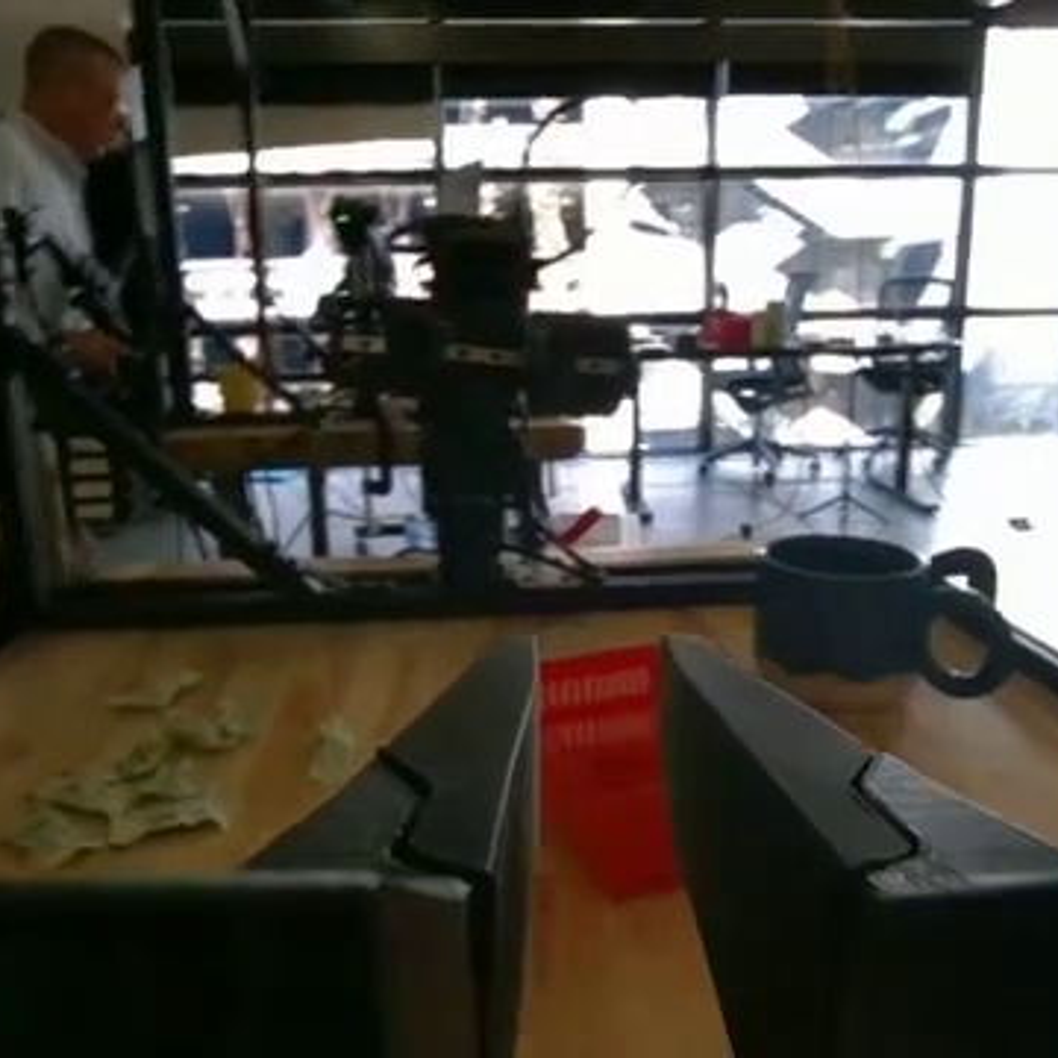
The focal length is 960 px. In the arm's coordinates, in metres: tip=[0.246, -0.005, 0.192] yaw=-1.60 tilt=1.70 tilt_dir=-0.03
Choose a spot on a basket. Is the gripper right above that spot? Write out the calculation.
Basket: at (603, 768)
Spot straight below the gripper: below the image
Gap right in the image ~ 0.018 m
Gap up in the image ~ 0.364 m
Image right, in the arm's axes = (cos(yaw), sin(yaw)) = (cos(-1.60), sin(-1.60)) = (-0.029, -1.000)
Image up, in the arm's axes = (-sin(yaw), cos(yaw)) = (1.000, -0.029)
Move = gap right * image right + gap up * image up = 0.018 * (-0.029, -1.000) + 0.364 * (1.000, -0.029) = (0.363, -0.029) m
Target = tip + move = (0.246, -0.005) + (0.363, -0.029) = (0.609, -0.034) m
Length of the move = sqrt(0.363**2 + (-0.029)**2) = 0.364 m
Lined up (within 0.02 m)? 0.364 >= 0.02, so no
